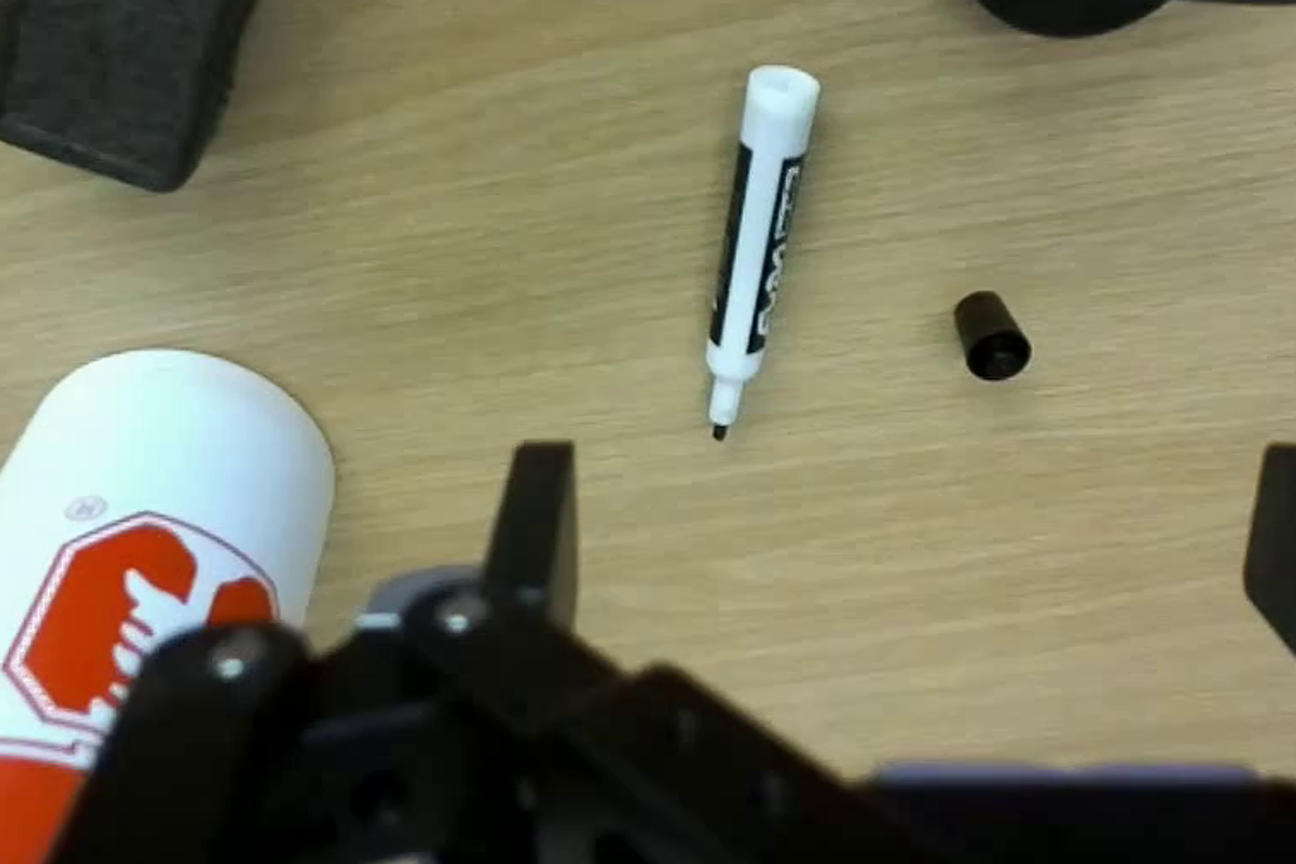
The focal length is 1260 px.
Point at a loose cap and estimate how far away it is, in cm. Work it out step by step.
Location: (992, 336)
Edges: (968, 294), (1010, 379)
Apparent size = √((1010 - 968)² + (379 - 294)²) = 95 px
Real size ≈ 2.9 cm
Distance from the camera = focal length · real size / apparent size = 1260 · 2.9 / 95 = 38.5 cm
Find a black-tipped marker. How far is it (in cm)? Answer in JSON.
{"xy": [762, 243], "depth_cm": 33.9}
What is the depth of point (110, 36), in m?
0.284
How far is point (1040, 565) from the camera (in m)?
0.440
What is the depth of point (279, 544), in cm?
33.3
